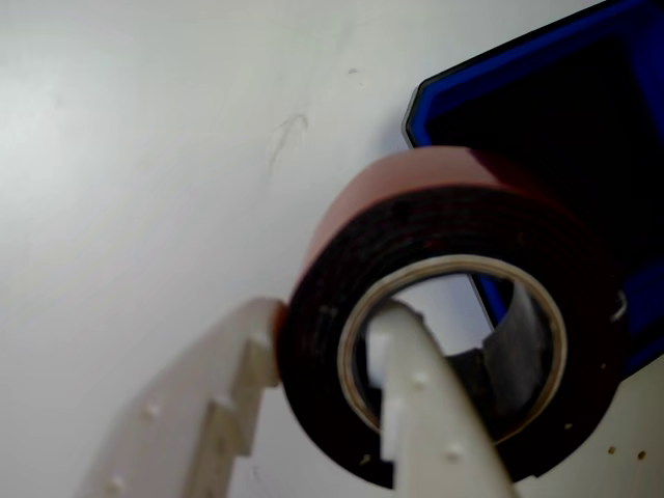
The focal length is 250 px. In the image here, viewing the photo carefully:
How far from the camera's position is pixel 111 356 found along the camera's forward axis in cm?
20.0

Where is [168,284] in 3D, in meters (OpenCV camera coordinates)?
(-0.117, 0.027, 0.192)

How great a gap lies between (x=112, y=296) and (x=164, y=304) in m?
0.04

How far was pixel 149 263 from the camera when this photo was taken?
0.622 feet

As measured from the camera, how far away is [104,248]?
18.7cm

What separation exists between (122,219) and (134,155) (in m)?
0.05

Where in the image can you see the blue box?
(498,62)

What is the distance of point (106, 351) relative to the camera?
7.83 inches

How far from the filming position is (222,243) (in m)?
0.19

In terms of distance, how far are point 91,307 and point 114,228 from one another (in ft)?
0.21

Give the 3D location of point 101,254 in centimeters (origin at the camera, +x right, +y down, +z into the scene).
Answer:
(-16.5, 0.4, 18.8)

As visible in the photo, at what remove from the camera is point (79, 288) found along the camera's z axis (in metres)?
0.19

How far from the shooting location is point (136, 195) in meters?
0.18

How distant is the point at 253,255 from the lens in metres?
0.19

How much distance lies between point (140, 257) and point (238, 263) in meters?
0.07
